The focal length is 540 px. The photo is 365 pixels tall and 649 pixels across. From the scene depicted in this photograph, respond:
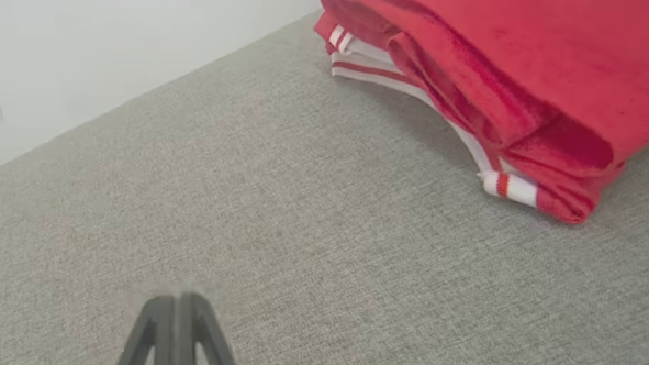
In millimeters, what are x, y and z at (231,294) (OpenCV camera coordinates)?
(-35, 42, 206)

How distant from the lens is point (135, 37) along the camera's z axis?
0.579m

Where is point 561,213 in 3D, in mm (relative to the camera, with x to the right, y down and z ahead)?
(76, 12, 201)

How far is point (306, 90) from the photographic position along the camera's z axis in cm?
33.0

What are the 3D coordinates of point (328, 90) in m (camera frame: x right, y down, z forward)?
(0.000, -0.049, 0.322)

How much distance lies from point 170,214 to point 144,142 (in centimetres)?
10.1

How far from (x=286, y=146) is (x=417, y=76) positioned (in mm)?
75

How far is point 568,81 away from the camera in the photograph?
202 mm

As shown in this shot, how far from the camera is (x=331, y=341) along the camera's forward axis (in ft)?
0.595

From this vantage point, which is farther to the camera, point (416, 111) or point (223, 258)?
point (416, 111)

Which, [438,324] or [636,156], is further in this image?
[636,156]

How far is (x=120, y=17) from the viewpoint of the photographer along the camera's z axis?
566mm

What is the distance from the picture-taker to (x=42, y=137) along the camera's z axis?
0.574 m

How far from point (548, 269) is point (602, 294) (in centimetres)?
1.7

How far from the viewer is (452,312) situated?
18.3cm

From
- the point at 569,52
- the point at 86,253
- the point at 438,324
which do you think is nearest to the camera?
the point at 438,324

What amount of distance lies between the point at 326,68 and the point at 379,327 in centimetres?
20.1

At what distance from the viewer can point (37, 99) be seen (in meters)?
0.560

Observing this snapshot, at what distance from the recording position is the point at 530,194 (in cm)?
20.6

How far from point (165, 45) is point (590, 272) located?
0.508 meters

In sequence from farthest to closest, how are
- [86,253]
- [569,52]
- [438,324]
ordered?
[86,253] → [569,52] → [438,324]

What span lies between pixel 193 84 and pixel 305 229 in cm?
21.9

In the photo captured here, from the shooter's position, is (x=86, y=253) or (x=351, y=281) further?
(x=86, y=253)
